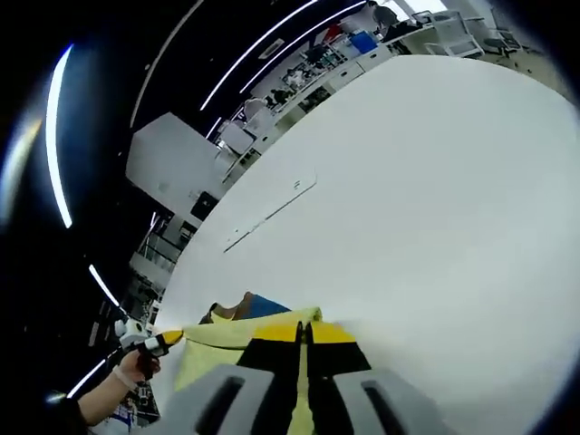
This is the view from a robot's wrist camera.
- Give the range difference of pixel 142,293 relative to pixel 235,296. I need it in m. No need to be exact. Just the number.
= 3.4
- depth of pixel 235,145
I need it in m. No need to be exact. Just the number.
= 2.1
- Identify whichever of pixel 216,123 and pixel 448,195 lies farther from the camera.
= pixel 216,123
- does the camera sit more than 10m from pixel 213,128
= no
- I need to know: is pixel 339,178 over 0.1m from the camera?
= yes
